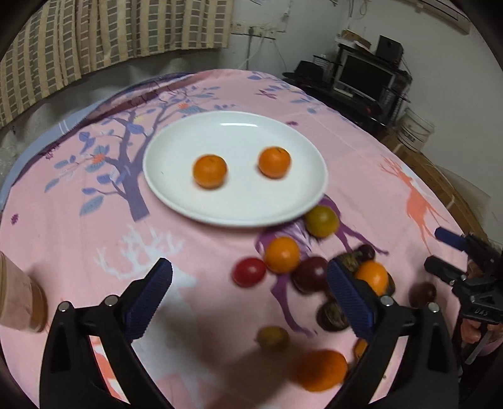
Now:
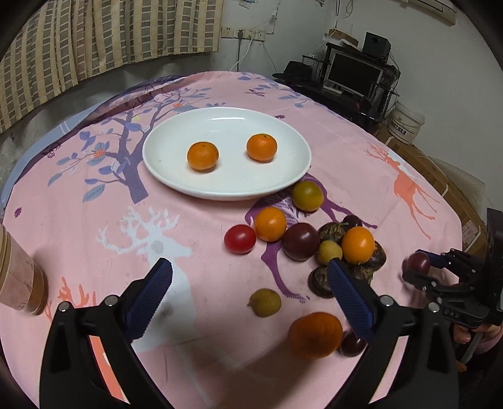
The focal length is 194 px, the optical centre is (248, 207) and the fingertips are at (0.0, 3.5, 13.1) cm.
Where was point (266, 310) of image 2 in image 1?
[275, 349]
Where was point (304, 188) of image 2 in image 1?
[319, 214]
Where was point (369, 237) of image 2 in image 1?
[382, 273]
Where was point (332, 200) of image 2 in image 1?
[346, 223]
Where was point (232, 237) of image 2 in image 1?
[240, 270]
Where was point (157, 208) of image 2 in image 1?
[159, 229]
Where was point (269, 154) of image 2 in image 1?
[282, 170]
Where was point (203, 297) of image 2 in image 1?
[209, 329]
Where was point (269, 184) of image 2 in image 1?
[282, 207]
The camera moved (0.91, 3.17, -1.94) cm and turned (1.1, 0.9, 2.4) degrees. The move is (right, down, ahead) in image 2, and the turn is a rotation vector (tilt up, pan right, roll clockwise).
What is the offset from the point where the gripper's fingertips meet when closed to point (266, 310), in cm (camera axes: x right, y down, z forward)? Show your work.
Same point in image 1: (275, 349)
Lens distortion: too large to triangulate
Depth ≈ 14.3 cm
Right of the camera ≈ 1.5 cm
Down from the camera ≈ 8.5 cm
From the fingertips = (right, down, depth) − fingertips = (1.5, 8.5, 14.3) − (0.0, 3.5, 13.1) = (1.5, 5.0, 1.2) cm
Between the fingers? no
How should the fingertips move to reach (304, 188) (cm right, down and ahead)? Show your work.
Same point in image 1: (319, 214)
Lens distortion: small
Corrected for the turn = (319, 214) rotated by (-1.1, -0.9, -2.4) degrees = (316, 215)
Shift in y = 215 − 188 = 27 px
Pixels from centre = 215 − 207 = 8 px
Depth = (focal length × move down − pixels from centre × move ahead) ÷ shift = (194 × 3.17 − 8 × (-1.94)) ÷ 27 = (614.98 − (-15.52)) ÷ 27 = 630.5 ÷ 27 = 23.4 cm
Right of the camera ≈ 6.9 cm
Down from the camera ≈ -2.3 cm
From the fingertips = (right, down, depth) − fingertips = (6.9, -2.3, 23.4) − (0.0, 3.5, 13.1) = (6.9, -5.8, 10.3) cm
Between the fingers? no
